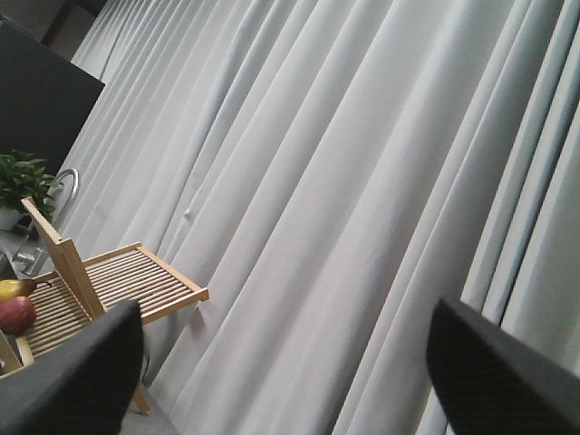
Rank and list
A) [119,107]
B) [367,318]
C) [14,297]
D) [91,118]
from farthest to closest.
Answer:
[91,118] → [119,107] → [14,297] → [367,318]

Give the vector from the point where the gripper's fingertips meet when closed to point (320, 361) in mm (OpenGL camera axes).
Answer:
(44, -219, -613)

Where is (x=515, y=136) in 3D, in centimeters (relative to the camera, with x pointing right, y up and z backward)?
(32.8, 10.6, -66.2)

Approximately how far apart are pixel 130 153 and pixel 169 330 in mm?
967

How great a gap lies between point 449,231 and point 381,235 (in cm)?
12.0

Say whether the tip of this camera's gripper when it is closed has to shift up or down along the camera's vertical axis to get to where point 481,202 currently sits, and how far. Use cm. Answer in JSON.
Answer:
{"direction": "up", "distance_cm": 4.0}

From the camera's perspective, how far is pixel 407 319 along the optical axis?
64.8 centimetres

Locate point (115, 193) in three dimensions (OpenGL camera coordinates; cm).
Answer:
(-70.1, 5.7, -175.8)

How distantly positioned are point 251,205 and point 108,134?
1331mm

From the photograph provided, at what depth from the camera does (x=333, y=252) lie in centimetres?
83.6

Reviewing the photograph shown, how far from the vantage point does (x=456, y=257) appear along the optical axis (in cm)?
65.4

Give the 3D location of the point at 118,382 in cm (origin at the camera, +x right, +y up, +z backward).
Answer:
(-3.9, -3.9, -9.9)

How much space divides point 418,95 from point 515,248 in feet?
1.02

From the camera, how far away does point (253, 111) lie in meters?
1.20

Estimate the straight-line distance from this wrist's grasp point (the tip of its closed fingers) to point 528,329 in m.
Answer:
0.53

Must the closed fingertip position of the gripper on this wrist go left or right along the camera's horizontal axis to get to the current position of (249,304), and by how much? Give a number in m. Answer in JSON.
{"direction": "left", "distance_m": 0.088}

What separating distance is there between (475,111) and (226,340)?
624 mm

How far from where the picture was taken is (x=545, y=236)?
561 mm

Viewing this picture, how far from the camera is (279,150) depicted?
99.3cm

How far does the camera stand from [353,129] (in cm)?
85.2

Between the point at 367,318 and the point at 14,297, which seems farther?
the point at 14,297

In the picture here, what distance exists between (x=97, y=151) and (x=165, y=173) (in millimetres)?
791

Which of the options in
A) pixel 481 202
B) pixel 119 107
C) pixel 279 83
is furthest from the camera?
pixel 119 107

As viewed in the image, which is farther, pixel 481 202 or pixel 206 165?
pixel 206 165

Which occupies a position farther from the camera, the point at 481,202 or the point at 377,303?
the point at 377,303

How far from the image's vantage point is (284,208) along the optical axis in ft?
3.15

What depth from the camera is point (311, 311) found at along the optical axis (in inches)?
32.66
